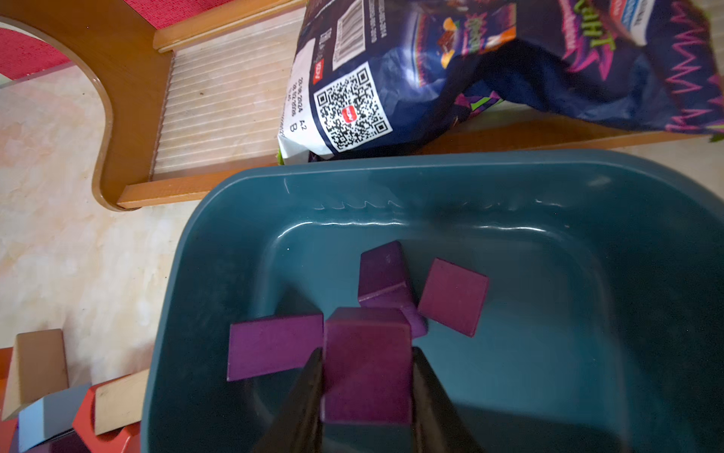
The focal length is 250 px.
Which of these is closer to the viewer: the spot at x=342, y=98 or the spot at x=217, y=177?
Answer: spot at x=342, y=98
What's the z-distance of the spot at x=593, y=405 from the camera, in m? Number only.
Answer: 0.128
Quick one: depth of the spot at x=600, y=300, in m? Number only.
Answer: 0.134
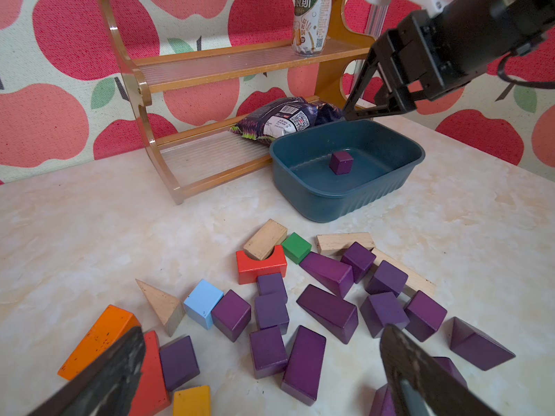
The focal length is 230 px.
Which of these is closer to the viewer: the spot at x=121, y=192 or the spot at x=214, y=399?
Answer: spot at x=214, y=399
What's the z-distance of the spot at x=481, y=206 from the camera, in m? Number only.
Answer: 0.418
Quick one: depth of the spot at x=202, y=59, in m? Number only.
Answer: 0.396
